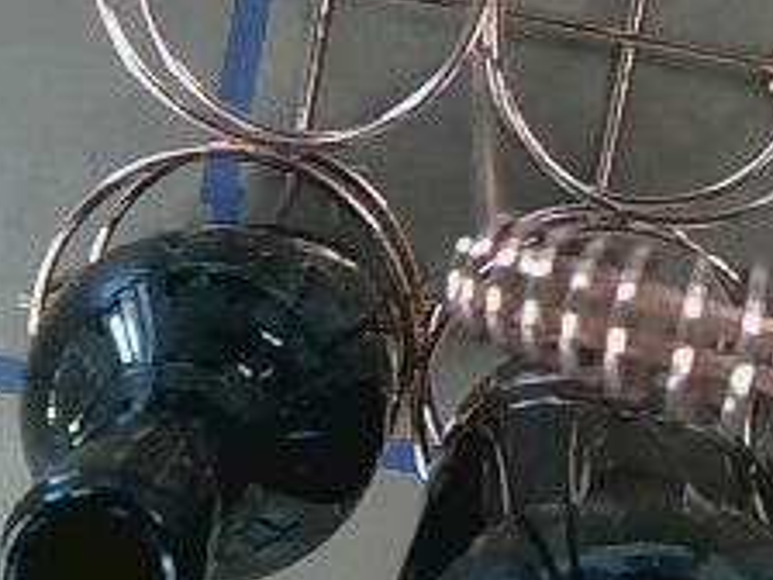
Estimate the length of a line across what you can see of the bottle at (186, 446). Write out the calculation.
True size ≈ 7.0 cm
Edge pixels: (20, 423), (369, 472)
Size in pixels = sqrt((369 - 20)^2 + (472 - 423)^2) = 352 px
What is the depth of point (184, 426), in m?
0.257
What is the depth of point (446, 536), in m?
0.232
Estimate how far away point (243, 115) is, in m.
0.455
